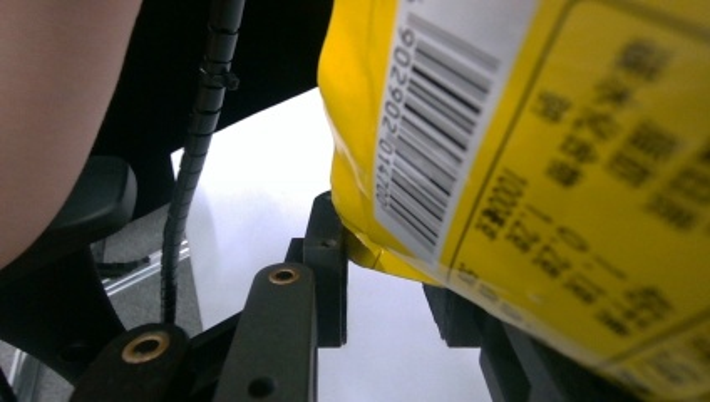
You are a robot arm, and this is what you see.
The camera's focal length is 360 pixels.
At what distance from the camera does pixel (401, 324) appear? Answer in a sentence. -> Measured from the camera, pixel (401, 324) is 219 mm away.
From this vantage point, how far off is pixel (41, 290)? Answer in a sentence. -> Seen from the camera, pixel (41, 290) lies at a depth of 268 mm.
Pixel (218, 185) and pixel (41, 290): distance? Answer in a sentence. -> As the crow flies, pixel (218, 185) to pixel (41, 290) is 157 mm.
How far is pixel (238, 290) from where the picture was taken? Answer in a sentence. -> From the lens, pixel (238, 290) is about 265 mm away.
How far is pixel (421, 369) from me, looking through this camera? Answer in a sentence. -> Pixel (421, 369) appears at a camera distance of 198 mm.
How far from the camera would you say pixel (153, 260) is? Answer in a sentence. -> The camera sees pixel (153, 260) at a depth of 1201 mm.
